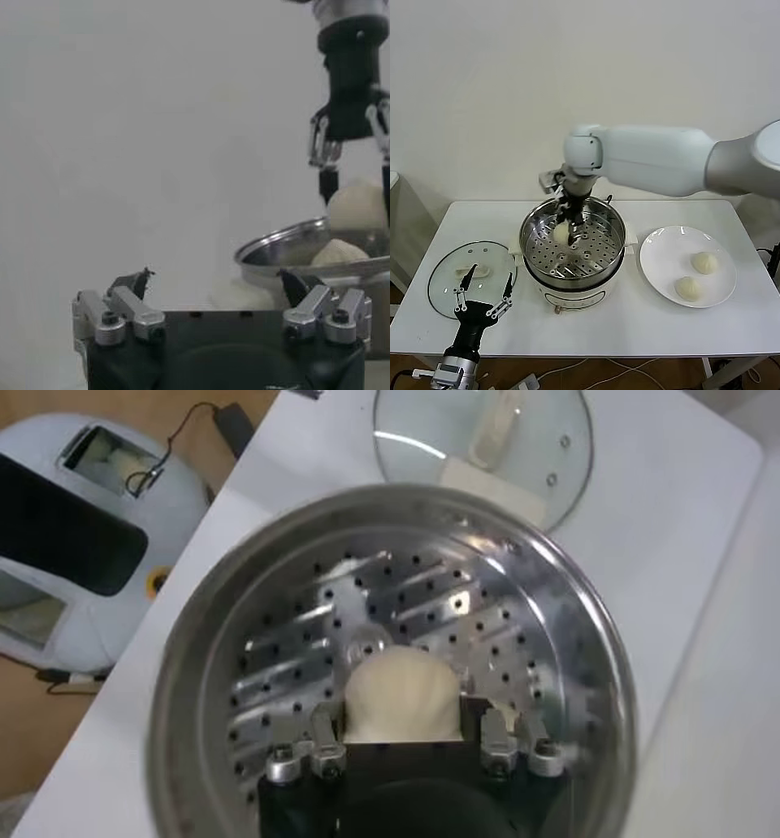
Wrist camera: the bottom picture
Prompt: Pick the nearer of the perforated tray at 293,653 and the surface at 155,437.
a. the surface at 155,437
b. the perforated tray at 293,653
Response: b

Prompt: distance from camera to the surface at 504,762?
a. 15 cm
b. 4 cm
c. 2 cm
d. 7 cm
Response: a

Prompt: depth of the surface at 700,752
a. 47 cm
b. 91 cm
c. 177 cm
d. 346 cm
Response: a

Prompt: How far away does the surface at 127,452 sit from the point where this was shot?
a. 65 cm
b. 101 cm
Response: b

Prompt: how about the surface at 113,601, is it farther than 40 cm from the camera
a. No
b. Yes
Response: b

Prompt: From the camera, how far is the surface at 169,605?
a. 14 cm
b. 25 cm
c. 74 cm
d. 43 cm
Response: d

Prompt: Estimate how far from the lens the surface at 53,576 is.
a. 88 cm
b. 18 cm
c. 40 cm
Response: a

